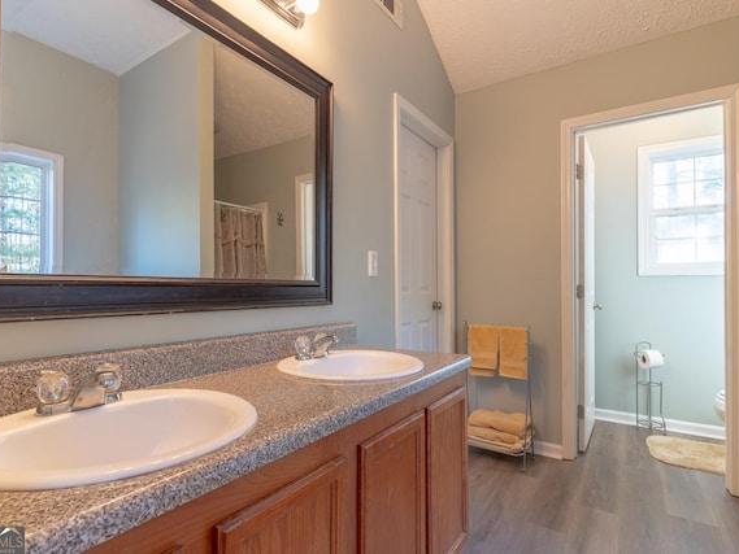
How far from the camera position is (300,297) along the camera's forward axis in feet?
4.74

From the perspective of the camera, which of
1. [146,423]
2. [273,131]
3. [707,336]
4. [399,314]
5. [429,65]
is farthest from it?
[707,336]

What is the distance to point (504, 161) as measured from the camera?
8.74 feet

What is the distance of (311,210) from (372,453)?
2.99 feet

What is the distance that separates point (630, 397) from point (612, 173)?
1777mm

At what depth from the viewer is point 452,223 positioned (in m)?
2.76

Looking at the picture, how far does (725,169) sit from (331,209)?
2051mm

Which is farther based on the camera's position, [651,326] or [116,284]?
[651,326]

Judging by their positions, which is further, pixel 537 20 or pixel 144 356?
pixel 537 20

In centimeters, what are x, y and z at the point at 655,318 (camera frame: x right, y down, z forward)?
(216, 32, 312)

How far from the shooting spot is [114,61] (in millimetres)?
945

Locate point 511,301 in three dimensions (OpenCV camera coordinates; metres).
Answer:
(0.91, 0.16, 2.63)

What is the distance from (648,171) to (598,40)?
4.40 ft

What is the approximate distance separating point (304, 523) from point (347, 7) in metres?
1.91

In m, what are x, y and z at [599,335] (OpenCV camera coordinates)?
(1.85, 0.47, 3.31)

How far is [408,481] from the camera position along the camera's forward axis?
1090mm

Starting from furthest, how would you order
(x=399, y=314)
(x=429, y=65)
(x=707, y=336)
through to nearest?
(x=707, y=336) → (x=429, y=65) → (x=399, y=314)

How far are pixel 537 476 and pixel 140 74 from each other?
8.28 feet

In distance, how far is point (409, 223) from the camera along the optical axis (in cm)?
239

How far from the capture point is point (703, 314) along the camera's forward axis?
117 inches

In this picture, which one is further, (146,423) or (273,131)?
(273,131)

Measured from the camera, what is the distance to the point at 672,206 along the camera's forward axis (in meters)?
3.14

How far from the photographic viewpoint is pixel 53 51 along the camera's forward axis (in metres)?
0.84
